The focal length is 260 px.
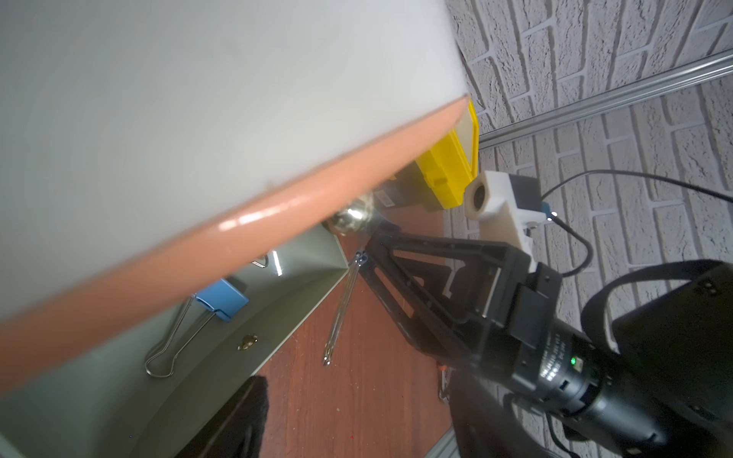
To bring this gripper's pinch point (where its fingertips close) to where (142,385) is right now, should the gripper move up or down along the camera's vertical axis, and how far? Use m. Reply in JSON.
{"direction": "down", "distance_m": 0.048}

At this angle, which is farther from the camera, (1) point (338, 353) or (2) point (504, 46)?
(2) point (504, 46)

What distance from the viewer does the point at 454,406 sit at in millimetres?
92

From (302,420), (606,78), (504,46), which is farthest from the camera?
(606,78)

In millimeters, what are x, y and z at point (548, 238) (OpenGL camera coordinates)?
(460, -8, -632)

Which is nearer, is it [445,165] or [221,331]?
[221,331]

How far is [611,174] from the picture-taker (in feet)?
1.895

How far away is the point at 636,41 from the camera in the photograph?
0.468 metres

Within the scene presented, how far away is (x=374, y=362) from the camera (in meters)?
0.440

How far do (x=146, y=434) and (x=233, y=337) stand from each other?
7.6 centimetres

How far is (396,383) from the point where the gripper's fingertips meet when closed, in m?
0.450

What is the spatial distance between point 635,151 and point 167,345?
86.8 centimetres

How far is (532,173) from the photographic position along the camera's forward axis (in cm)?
67.5

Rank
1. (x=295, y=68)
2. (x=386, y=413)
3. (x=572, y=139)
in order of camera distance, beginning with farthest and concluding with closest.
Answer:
(x=572, y=139)
(x=386, y=413)
(x=295, y=68)

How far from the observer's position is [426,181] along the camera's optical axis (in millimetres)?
361

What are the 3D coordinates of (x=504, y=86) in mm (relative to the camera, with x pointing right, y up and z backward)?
(322, 313, -577)

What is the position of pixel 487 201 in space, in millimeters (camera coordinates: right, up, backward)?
(96, 24, -195)

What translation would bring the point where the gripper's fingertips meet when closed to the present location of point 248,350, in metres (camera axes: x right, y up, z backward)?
(-0.088, -0.034, -0.105)

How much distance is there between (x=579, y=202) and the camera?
60.5cm

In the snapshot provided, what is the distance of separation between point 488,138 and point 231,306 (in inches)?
29.86

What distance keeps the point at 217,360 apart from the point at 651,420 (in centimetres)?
30.2

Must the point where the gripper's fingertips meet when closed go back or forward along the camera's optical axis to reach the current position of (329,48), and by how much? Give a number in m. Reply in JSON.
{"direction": "back", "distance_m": 0.053}

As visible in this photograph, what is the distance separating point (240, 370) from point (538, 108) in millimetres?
796

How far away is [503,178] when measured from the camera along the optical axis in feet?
0.679

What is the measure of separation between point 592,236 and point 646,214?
0.096m

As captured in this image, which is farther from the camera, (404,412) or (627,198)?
(627,198)

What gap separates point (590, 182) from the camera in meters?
0.599
